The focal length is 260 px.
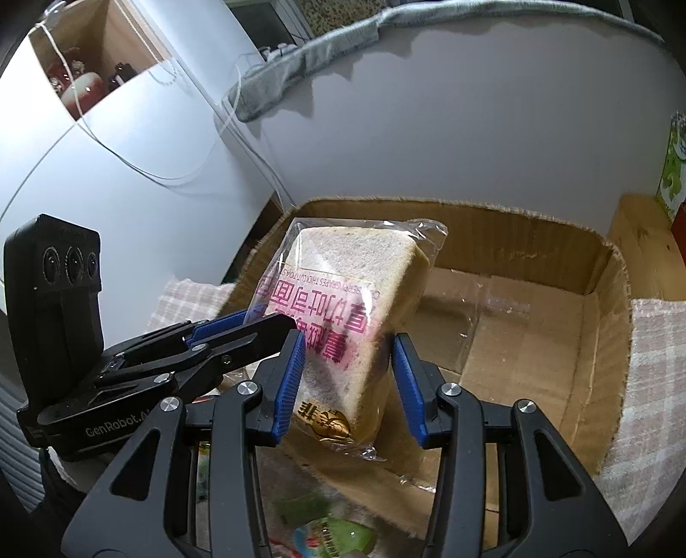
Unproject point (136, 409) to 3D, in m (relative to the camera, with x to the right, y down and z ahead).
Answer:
(-0.073, 0.049, 0.062)

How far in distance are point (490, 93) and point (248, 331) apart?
0.520 metres

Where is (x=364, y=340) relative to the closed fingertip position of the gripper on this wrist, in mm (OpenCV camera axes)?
(8, -7, -20)

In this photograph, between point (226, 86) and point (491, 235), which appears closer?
point (491, 235)

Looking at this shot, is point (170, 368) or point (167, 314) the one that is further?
point (167, 314)

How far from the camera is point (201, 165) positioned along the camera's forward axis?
0.526 meters

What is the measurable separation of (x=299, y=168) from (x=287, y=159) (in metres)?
0.040

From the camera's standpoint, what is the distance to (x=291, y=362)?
0.094m

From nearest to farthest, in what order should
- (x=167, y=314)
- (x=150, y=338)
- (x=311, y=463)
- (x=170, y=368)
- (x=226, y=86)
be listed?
(x=170, y=368)
(x=311, y=463)
(x=150, y=338)
(x=167, y=314)
(x=226, y=86)

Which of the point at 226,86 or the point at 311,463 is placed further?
the point at 226,86

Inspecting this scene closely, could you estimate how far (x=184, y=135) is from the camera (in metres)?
0.471

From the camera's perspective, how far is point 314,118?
1.683 feet

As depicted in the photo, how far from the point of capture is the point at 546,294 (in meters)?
0.144

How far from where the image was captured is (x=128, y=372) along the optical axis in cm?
8.1

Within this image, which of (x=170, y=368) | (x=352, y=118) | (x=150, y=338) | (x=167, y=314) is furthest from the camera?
(x=352, y=118)

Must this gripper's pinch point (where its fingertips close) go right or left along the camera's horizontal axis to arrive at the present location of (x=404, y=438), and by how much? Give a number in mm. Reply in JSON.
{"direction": "right", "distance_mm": 37}

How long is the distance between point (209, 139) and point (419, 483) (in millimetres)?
722

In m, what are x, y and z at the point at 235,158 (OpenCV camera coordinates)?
(-0.285, -0.296, 0.610)

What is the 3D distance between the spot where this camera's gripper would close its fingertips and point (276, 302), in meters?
0.045

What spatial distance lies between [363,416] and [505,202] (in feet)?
1.987

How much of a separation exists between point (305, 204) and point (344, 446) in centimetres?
19.4

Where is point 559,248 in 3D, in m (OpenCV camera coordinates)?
(0.133, -0.014, 0.123)

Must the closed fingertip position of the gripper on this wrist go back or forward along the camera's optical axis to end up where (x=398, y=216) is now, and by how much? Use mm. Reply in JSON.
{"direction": "forward", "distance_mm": 59}

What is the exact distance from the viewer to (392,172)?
57.6 cm

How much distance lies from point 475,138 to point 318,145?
353 mm

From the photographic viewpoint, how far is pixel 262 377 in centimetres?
8.4

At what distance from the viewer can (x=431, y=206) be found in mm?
166
